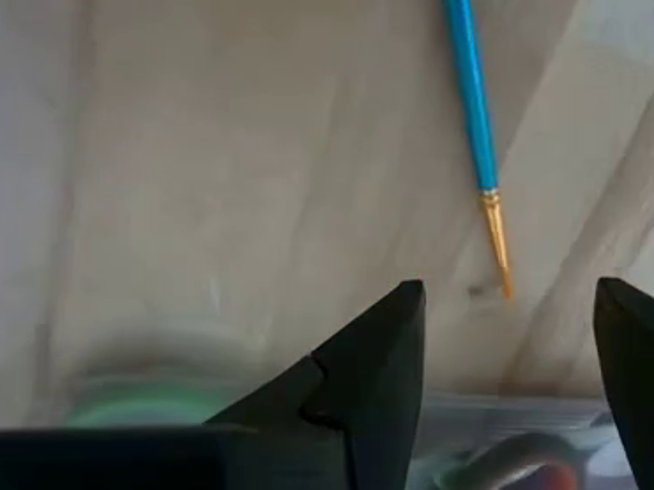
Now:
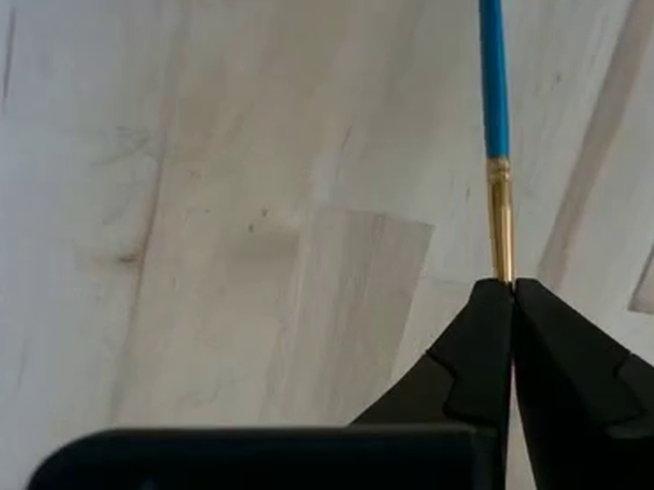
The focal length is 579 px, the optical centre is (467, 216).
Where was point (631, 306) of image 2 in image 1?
out of view
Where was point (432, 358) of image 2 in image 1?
on the gripper
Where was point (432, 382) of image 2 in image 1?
on the gripper
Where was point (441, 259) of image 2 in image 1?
[597, 5]
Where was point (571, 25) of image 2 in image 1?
out of view
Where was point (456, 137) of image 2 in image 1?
out of view
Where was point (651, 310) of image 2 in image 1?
out of view
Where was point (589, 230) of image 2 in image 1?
out of view
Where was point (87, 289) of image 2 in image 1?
out of view
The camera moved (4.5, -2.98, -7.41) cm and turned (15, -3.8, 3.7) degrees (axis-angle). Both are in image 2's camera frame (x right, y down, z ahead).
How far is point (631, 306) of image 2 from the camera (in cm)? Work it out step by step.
Same point in image 1: out of view, so can't triangulate
Depth ≈ 23.4 cm
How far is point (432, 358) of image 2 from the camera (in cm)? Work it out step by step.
Same point in image 1: it moves with the camera, so can't triangulate
Depth ≈ 7.4 cm
